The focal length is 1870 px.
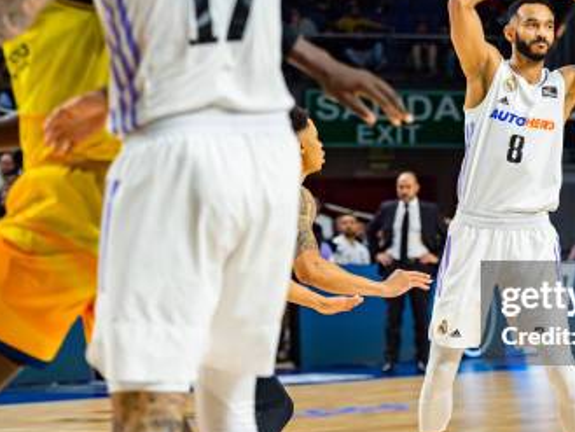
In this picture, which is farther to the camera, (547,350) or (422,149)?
(422,149)

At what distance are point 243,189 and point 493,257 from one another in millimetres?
4159

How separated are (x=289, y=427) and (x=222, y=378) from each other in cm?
873

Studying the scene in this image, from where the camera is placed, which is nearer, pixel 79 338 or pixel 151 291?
pixel 151 291

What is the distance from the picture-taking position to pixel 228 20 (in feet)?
15.3

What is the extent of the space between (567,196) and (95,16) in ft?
73.4

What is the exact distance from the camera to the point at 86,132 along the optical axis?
16.2ft

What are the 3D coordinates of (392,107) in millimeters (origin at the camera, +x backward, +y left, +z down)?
(-4763, -268, -277)

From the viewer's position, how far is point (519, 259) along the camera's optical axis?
861 cm

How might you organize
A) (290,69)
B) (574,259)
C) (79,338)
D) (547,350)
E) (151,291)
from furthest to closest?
(290,69)
(574,259)
(79,338)
(547,350)
(151,291)

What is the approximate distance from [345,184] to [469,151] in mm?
21783

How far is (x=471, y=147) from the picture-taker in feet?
28.9

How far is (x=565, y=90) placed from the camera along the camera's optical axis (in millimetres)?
8890

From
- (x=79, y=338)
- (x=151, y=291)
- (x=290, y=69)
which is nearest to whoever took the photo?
(x=151, y=291)

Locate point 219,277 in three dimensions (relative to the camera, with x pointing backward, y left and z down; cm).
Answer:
(-469, 17, 15)

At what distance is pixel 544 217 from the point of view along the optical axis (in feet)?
28.9

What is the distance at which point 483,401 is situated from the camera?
15657 mm

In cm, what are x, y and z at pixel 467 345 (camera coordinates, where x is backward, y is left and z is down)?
(-851, -82, 59)

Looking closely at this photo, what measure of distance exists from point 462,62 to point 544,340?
4.46 ft

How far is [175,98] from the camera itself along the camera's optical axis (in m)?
4.62

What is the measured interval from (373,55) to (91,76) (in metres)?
23.5

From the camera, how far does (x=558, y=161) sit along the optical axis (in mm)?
8810

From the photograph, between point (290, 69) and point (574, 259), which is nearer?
point (574, 259)
